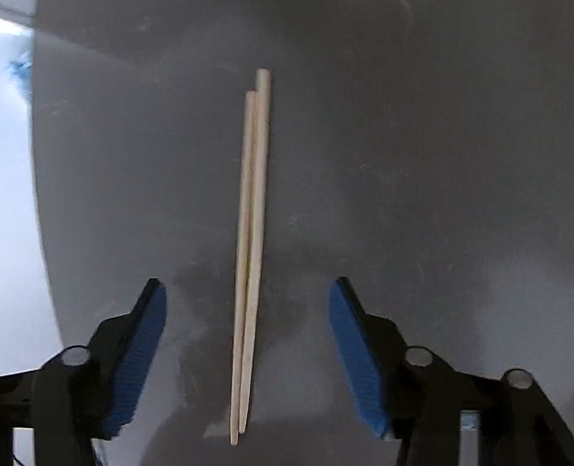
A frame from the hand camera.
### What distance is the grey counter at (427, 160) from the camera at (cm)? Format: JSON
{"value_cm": 15.3}

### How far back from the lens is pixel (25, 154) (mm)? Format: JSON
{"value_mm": 1204}

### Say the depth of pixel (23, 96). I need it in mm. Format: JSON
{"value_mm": 1138}

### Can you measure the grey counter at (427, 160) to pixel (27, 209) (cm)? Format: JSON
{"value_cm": 152.3}

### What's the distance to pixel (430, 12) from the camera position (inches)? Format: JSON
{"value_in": 5.6}

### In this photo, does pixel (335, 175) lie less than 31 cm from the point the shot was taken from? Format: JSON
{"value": true}

